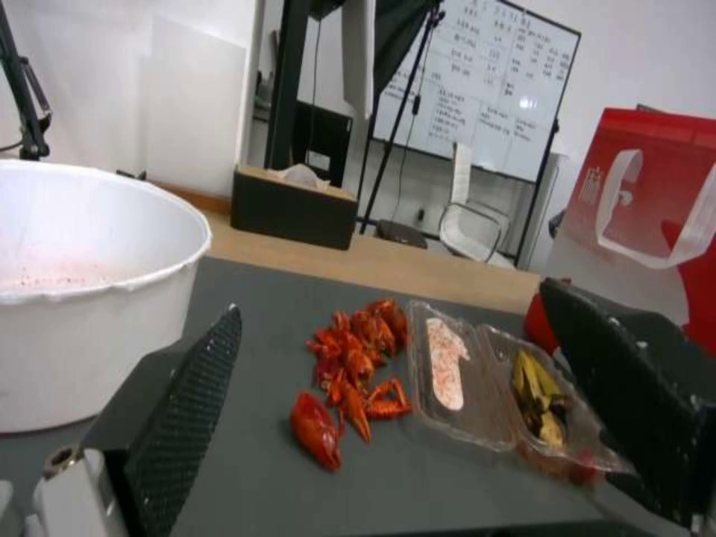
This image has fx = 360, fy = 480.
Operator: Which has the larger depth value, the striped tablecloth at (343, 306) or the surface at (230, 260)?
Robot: Not found
Operator: Tell me how far into the scene the surface at (109, 278) sits, measured from the camera.
Robot: 0.398 meters
Operator: what is distance of the surface at (556, 38) to the camera
Robot: 2.624 meters
